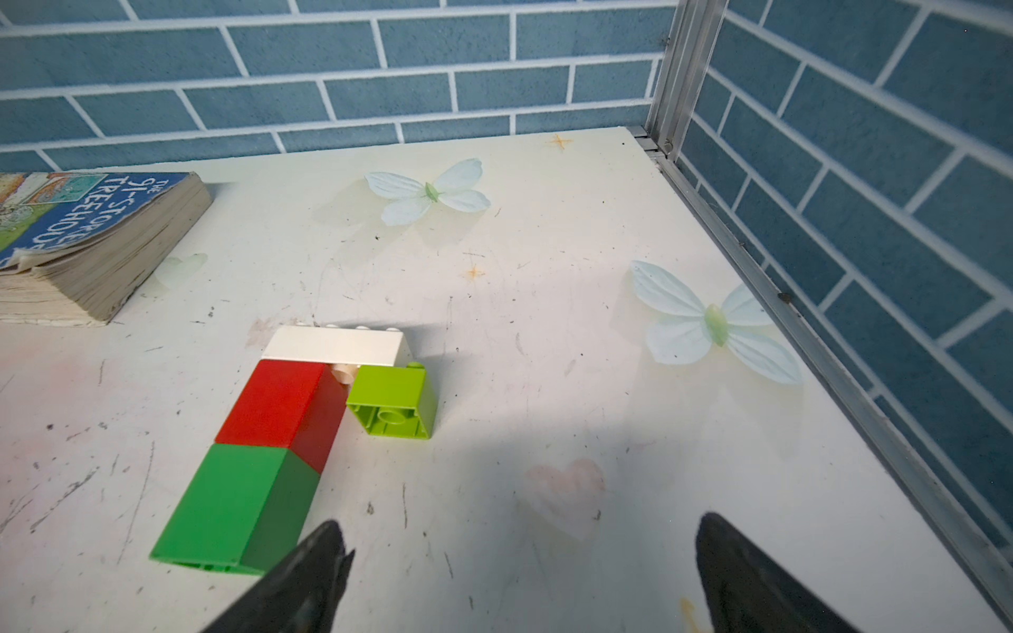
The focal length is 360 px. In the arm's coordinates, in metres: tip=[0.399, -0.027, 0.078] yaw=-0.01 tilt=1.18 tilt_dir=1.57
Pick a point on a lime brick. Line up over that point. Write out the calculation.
Lime brick: at (392, 400)
Where the gripper would land: (514, 575)
Offset right in the image ≈ -0.055 m
Offset up in the image ≈ 0.056 m
Image right, in the arm's axes = (cos(yaw), sin(yaw)) = (cos(-0.01), sin(-0.01)) = (1.000, -0.010)
Image up, in the arm's axes = (-sin(yaw), cos(yaw)) = (0.010, 1.000)
Move = offset right · image right + offset up · image up = -0.055 · (1.000, -0.010) + 0.056 · (0.010, 1.000) = (-0.054, 0.057) m
New position = tip + move = (0.399, -0.027) + (-0.054, 0.057) = (0.345, 0.030) m
Length of the move = √((-0.054)² + 0.057²) = 0.079 m
Lined up before moving (within 0.02 m)? 0.079 ≥ 0.02, so no
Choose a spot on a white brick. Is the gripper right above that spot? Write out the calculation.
White brick: at (334, 346)
Where the gripper would land: (514, 575)
Offset right in the image ≈ -0.090 m
Offset up in the image ≈ 0.084 m
Image right, in the arm's axes = (cos(yaw), sin(yaw)) = (cos(-0.01), sin(-0.01)) = (1.000, -0.010)
Image up, in the arm's axes = (-sin(yaw), cos(yaw)) = (0.010, 1.000)
Move = offset right · image right + offset up · image up = -0.090 · (1.000, -0.010) + 0.084 · (0.010, 1.000) = (-0.089, 0.085) m
New position = tip + move = (0.399, -0.027) + (-0.089, 0.085) = (0.310, 0.058) m
Length of the move = √((-0.089)² + 0.085²) = 0.123 m
Lined up (within 0.02 m)? 0.123 ≥ 0.02, so no
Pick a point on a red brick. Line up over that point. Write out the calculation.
Red brick: at (285, 394)
Where the gripper would land: (514, 575)
Offset right in the image ≈ -0.103 m
Offset up in the image ≈ 0.058 m
Image right, in the arm's axes = (cos(yaw), sin(yaw)) = (cos(-0.01), sin(-0.01)) = (1.000, -0.010)
Image up, in the arm's axes = (-sin(yaw), cos(yaw)) = (0.010, 1.000)
Move = offset right · image right + offset up · image up = -0.103 · (1.000, -0.010) + 0.058 · (0.010, 1.000) = (-0.102, 0.059) m
New position = tip + move = (0.399, -0.027) + (-0.102, 0.059) = (0.297, 0.032) m
Length of the move = √((-0.102)² + 0.059²) = 0.118 m
Lined up before moving (within 0.02 m)? 0.118 ≥ 0.02, so no
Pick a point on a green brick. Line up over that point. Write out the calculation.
Green brick: at (241, 504)
Where the gripper would land: (514, 575)
Offset right in the image ≈ -0.102 m
Offset up in the image ≈ 0.016 m
Image right, in the arm's axes = (cos(yaw), sin(yaw)) = (cos(-0.01), sin(-0.01)) = (1.000, -0.010)
Image up, in the arm's axes = (-sin(yaw), cos(yaw)) = (0.010, 1.000)
Move = offset right · image right + offset up · image up = -0.102 · (1.000, -0.010) + 0.016 · (0.010, 1.000) = (-0.102, 0.017) m
New position = tip + move = (0.399, -0.027) + (-0.102, 0.017) = (0.297, -0.010) m
Length of the move = √((-0.102)² + 0.017²) = 0.103 m
Lined up before moving (within 0.02 m)? 0.103 ≥ 0.02, so no
